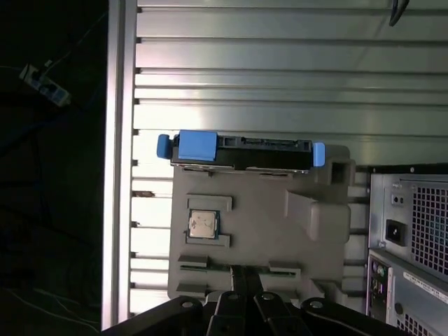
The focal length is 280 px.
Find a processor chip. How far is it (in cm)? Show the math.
Pixel: (203, 226)
Edge pixels: (188, 223), (217, 225)
Span in the image = √((217 - 188)² + (225 - 223)²) = 29 px
Real span ≈ 3.6 cm
Depth = focal length · real span / span in the image = 280 · 3.6 / 29 = 34.8 cm
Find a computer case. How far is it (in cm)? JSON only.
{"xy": [412, 237], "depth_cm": 28.0}
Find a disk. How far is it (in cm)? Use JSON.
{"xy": [241, 150], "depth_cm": 19.9}
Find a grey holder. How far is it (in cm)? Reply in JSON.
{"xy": [280, 230], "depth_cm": 34.6}
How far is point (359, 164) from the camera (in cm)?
34.9
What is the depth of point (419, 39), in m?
0.346
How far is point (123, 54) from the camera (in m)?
0.361
